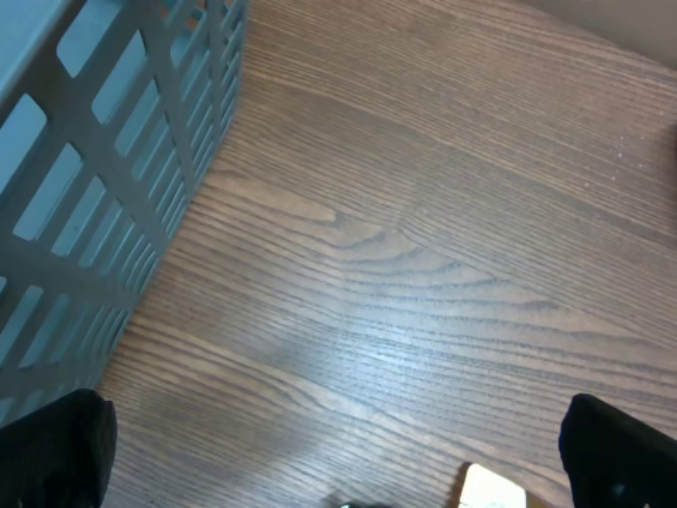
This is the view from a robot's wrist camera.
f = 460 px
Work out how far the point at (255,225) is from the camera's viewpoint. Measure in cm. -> Maybe 33 cm.
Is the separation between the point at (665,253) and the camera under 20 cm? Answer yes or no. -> No
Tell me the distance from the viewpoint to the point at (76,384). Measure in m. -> I'd estimate 0.23 m.
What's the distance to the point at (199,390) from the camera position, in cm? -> Looks like 30 cm.
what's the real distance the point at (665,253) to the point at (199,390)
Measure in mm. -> About 385 mm apart.
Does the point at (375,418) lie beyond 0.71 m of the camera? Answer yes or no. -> No
